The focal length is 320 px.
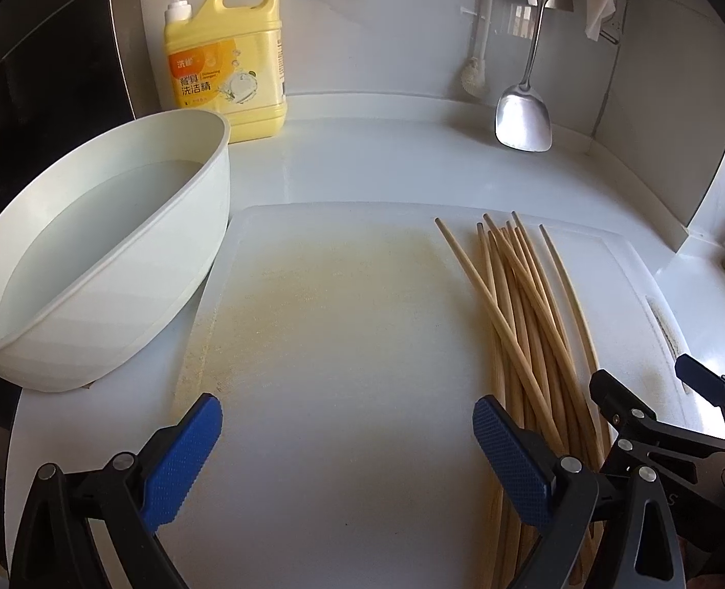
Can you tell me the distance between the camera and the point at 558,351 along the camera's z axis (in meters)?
0.144

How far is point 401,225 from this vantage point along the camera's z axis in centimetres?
22.0

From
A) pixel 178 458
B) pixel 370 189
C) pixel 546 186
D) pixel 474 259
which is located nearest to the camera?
pixel 178 458

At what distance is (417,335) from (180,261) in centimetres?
13.3

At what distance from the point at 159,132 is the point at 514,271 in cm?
34.6

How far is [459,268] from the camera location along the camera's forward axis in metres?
0.195

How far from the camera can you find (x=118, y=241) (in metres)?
0.186

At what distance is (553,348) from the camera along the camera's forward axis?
14.7 cm

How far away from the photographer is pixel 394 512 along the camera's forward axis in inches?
4.17

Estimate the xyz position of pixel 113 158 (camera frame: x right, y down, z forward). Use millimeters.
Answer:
(-275, -158, 244)

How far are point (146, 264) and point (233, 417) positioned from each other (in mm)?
83

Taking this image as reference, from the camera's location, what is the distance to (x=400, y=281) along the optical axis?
0.185 metres

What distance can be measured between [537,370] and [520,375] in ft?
0.052

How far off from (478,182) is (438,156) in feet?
0.201

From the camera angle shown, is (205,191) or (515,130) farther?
(515,130)

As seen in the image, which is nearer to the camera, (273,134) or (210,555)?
(210,555)

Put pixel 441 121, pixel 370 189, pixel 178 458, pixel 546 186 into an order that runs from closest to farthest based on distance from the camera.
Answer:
pixel 178 458, pixel 370 189, pixel 546 186, pixel 441 121

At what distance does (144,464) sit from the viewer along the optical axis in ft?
0.192

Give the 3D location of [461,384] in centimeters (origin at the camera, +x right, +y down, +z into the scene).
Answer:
(4.9, 4.4, 14.5)

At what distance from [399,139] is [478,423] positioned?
34.2 centimetres

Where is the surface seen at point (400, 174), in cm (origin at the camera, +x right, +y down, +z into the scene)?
(3.8, -11.7, 28.8)

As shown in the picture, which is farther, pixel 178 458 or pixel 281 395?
pixel 281 395

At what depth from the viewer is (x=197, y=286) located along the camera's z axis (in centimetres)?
17.6
